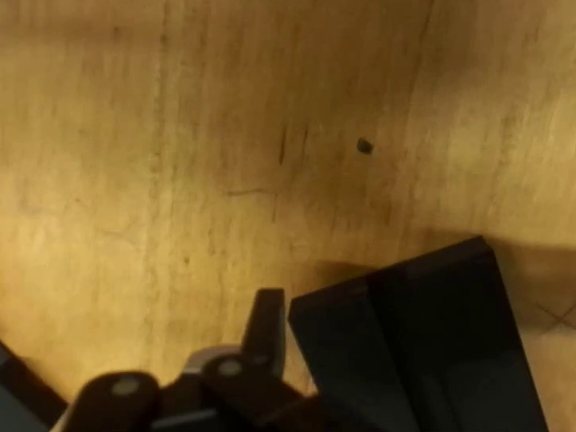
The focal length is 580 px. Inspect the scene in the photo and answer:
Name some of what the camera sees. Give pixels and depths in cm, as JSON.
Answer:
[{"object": "grooved matte-black bar", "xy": [433, 344], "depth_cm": 17.1}]

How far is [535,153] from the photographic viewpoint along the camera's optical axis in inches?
6.57

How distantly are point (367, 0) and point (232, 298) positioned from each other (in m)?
0.098

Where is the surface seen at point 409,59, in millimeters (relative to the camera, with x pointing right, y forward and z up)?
(34, 163, 44)

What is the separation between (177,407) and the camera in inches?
4.33

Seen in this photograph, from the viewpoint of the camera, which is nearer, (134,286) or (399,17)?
(399,17)

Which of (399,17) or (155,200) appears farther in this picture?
(155,200)

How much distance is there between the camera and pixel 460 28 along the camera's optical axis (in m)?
0.159

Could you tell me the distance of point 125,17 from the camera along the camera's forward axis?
0.166 m

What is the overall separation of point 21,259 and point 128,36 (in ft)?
0.255

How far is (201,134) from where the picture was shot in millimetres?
174

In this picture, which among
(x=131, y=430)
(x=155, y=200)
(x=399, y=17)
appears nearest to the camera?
(x=131, y=430)

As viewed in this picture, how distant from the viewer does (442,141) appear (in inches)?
6.62

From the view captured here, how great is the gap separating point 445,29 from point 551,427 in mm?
136

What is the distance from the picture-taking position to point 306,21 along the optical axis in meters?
0.162

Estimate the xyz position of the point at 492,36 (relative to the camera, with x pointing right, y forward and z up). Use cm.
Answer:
(5.7, 15.9, 5.0)

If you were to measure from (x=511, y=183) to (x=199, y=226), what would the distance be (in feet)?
0.312

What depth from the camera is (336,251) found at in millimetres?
180
